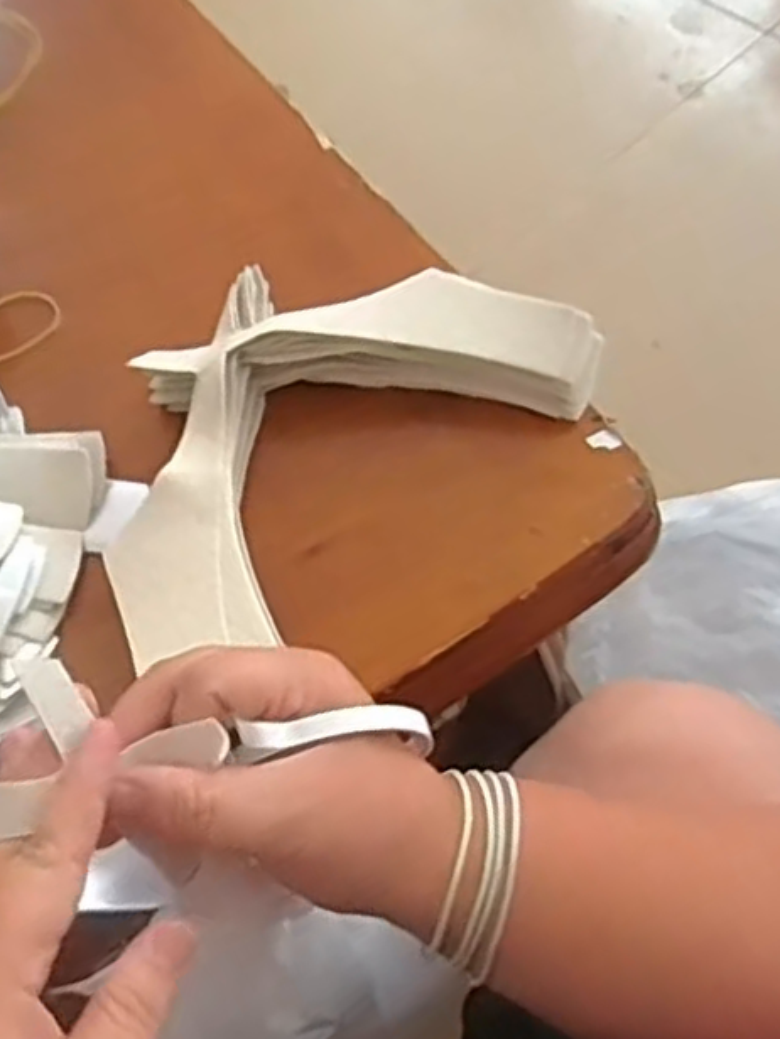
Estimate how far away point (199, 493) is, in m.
0.513
